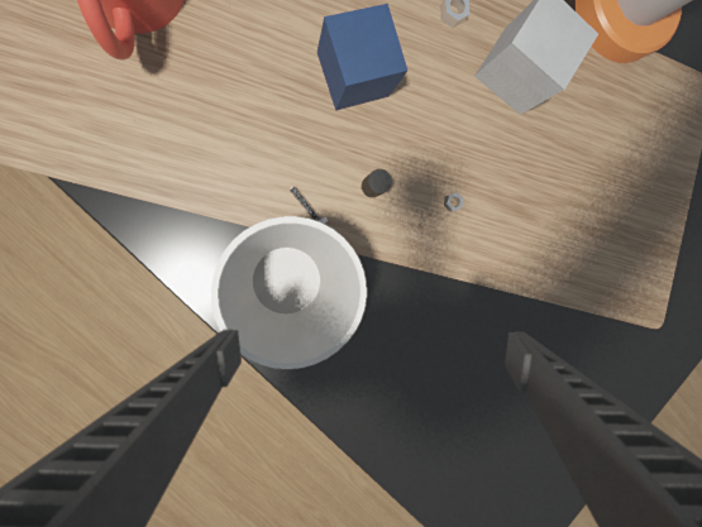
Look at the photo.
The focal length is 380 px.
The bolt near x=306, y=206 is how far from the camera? roughly 27.1 centimetres
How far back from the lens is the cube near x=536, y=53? roughly 25.6 centimetres
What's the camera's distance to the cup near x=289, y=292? roughly 27.4 centimetres
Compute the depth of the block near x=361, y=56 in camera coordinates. roughly 24.0 centimetres
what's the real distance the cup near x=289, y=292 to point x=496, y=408 roughly 19.8 centimetres
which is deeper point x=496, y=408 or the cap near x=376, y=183 point x=496, y=408
